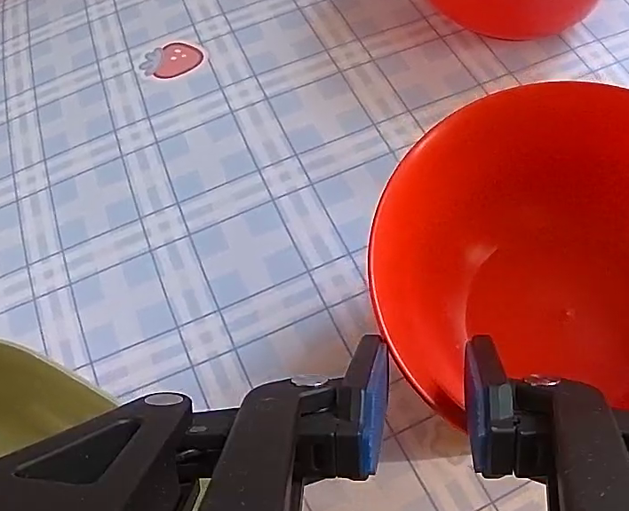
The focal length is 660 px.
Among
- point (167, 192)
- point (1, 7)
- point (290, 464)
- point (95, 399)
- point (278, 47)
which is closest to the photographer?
point (290, 464)

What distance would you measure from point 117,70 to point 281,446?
26.7 centimetres

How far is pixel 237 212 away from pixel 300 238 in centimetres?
2.8

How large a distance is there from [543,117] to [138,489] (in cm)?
15.0

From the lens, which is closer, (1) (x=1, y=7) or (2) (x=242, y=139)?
(2) (x=242, y=139)

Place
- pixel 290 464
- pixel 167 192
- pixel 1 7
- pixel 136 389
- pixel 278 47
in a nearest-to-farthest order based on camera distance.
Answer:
pixel 290 464 → pixel 136 389 → pixel 167 192 → pixel 278 47 → pixel 1 7

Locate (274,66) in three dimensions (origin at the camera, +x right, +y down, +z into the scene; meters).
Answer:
(-0.020, -0.087, 0.299)

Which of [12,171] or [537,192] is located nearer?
[537,192]

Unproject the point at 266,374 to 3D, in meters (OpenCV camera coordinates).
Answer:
(-0.017, 0.041, 0.227)

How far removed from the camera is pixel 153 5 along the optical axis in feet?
1.092

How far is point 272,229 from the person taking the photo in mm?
255

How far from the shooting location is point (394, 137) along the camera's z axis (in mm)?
272

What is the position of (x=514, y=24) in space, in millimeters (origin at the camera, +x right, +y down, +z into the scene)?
(85, -99, 264)

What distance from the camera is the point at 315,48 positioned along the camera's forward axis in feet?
0.993

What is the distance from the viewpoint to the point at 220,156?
276 millimetres

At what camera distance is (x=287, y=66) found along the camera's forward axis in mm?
298

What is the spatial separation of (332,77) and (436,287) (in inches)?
5.70

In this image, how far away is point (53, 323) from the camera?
9.59 inches

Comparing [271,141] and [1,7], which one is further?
[1,7]

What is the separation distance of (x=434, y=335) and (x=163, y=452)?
0.102 m

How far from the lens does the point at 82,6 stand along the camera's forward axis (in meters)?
0.341

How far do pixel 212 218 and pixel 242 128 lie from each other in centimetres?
4.6

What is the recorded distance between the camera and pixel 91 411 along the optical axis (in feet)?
0.607
